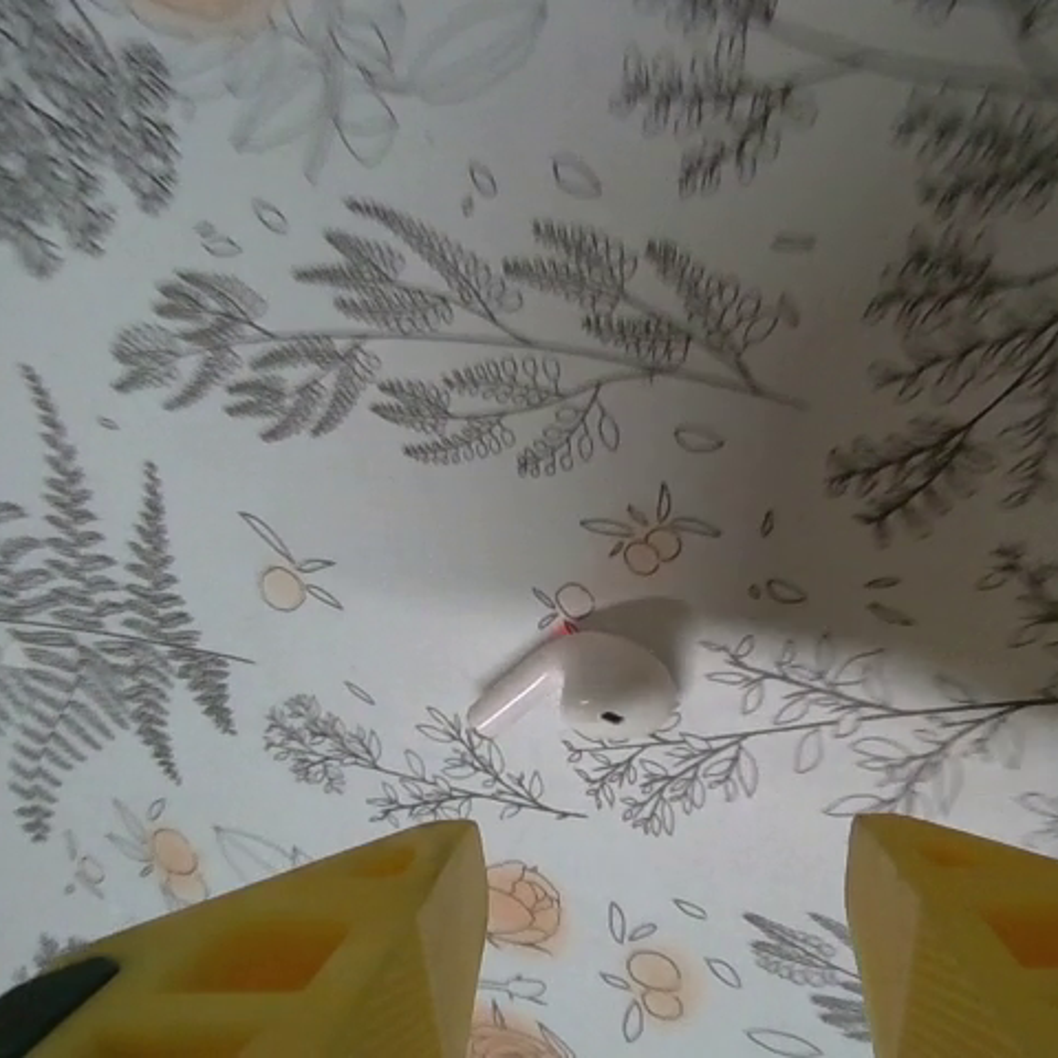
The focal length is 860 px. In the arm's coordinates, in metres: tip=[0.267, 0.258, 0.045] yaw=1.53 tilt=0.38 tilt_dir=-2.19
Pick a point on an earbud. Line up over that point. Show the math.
Earbud: pixel (613, 693)
Going straight down, the gripper lands at: (736, 723)
Gap right in the picture ≈ -0.017 m
Gap up in the picture ≈ 0.004 m
Picture right, in the arm's axes = (cos(yaw), sin(yaw)) = (cos(1.53), sin(1.53)) = (0.041, 0.999)
Picture up, in the arm's axes = (-sin(yaw), cos(yaw)) = (-0.999, 0.041)
Move = gap right × picture right + gap up × picture up = -0.017 × (0.041, 0.999) + 0.004 × (-0.999, 0.041) = (-0.005, -0.017) m
Target = tip + move = (0.267, 0.258) + (-0.005, -0.017) = (0.262, 0.241) m
Length of the move = √((-0.005)² + (-0.017)²) = 0.018 m
Already lined up (within 0.02 m)? 0.018 < 0.02, so yes
